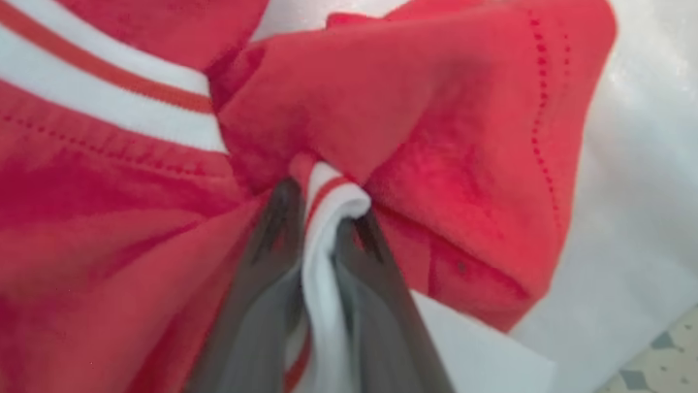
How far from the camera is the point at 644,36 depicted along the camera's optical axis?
0.125 m

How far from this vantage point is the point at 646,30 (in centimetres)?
12.5

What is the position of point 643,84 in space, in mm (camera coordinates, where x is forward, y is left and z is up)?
(127, -77, 29)

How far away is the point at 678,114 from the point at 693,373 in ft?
0.211

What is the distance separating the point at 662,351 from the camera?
129 millimetres

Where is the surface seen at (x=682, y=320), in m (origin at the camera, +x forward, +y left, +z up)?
(0.130, -0.087, -0.032)

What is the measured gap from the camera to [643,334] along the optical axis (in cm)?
13.4

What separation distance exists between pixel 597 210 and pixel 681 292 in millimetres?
30

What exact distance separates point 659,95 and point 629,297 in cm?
5.5

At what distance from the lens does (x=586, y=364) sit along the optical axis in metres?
0.136

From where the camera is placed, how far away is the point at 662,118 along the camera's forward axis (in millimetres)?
126

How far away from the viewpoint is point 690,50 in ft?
0.406

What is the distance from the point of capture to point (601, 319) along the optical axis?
13.8cm

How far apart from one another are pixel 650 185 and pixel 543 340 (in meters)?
0.051

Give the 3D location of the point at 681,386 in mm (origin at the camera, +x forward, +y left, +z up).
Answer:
(121, -80, -46)

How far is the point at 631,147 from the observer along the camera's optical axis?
0.129 metres
